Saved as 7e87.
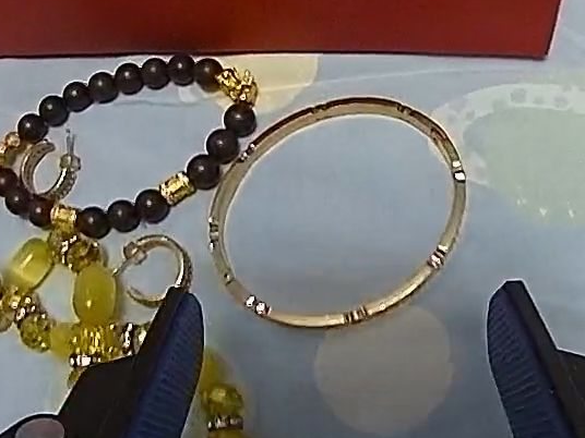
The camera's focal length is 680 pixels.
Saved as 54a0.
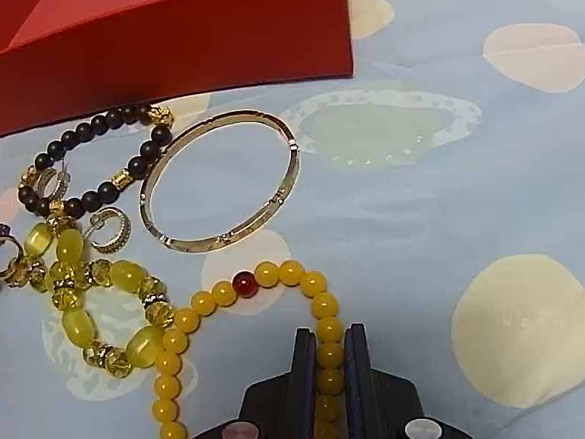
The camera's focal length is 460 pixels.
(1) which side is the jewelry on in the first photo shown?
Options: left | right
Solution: right
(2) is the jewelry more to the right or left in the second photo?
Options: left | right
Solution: left
